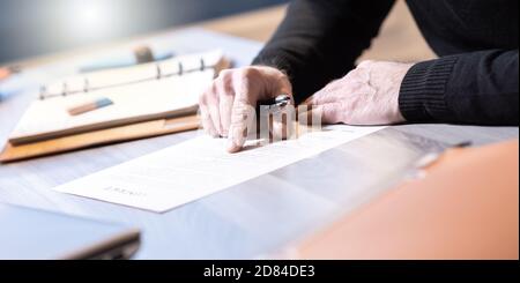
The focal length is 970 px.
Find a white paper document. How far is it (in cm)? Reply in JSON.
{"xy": [200, 168], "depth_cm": 91.4}
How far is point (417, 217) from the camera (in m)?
0.70
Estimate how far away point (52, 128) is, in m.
1.07
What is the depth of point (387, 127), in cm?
93.5
